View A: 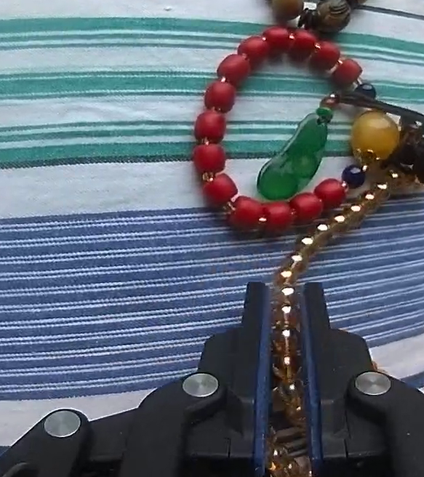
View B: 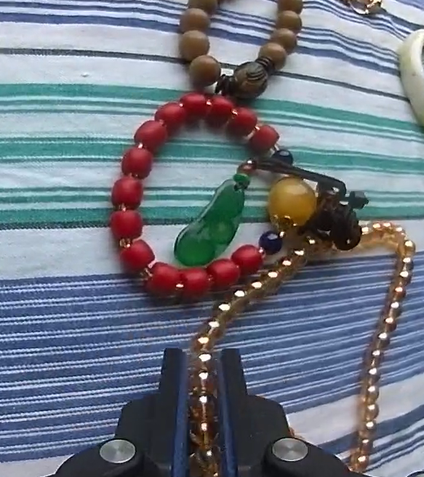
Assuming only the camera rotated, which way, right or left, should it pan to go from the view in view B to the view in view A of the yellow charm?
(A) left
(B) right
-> A
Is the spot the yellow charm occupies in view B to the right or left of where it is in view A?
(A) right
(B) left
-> B
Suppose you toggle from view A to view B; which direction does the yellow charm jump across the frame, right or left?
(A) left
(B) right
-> A
